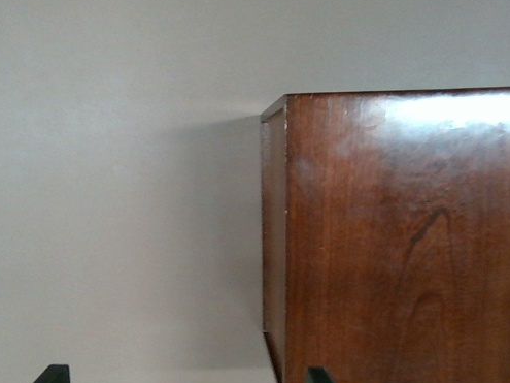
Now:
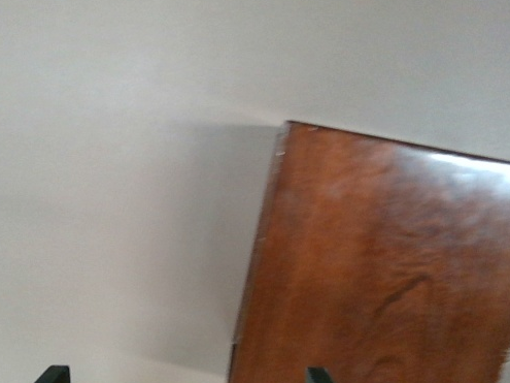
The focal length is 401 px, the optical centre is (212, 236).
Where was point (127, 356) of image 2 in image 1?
[162, 374]
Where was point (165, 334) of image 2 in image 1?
[195, 342]
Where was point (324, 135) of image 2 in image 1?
[321, 100]
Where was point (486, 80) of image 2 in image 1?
[436, 31]
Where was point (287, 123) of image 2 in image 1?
[284, 97]
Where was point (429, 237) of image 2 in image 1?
[436, 172]
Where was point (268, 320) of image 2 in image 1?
[308, 288]
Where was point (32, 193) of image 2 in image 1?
[32, 234]
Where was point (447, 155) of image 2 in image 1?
[434, 94]
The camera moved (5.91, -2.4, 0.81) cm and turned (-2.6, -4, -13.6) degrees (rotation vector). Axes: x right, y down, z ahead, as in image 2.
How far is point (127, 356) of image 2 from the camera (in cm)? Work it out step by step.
In image 1: (162, 374)
Lens distortion: small
Without the rotation = (162, 374) rotated by (2.6, 4, 13.6) degrees = (162, 341)
Parallax in x = 162 - 127 = 35 px
Pixels from centre = 162 - 212 = -50 px
Depth = (focal length * move right - pixels from centre * move ahead) / parallax = (401 * 5.91 - (-50) * 0.81) / 35 = (2369.91 - (-40.5)) / 35 = 2410.41 / 35 = 68.9 cm
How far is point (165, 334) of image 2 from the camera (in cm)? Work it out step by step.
In image 1: (195, 342)
Lens distortion: small
Without the rotation = (195, 342) rotated by (2.6, 4, 13.6) degrees = (201, 319)
Parallax in x = 201 - 165 = 36 px
Pixels from centre = 201 - 212 = -11 px
Depth = (focal length * move right - pixels from centre * move ahead) / parallax = (401 * 5.91 - (-11) * 0.81) / 36 = (2369.91 - (-8.91)) / 36 = 2378.82 / 36 = 66.1 cm
